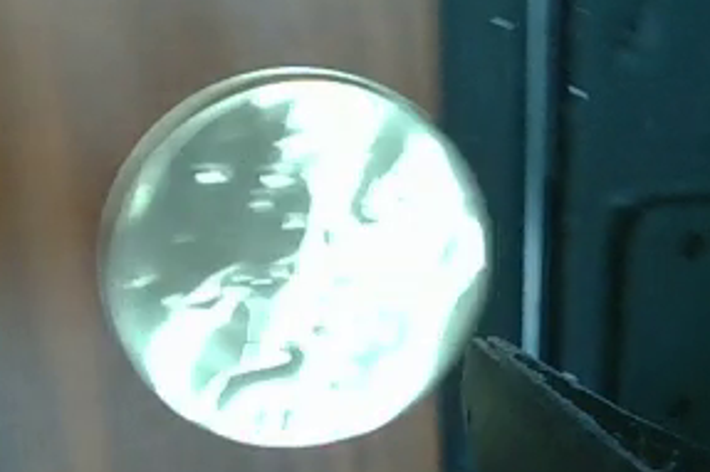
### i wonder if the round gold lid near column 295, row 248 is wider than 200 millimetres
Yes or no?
No

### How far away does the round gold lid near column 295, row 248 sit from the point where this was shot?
Depth: 8.1 inches.

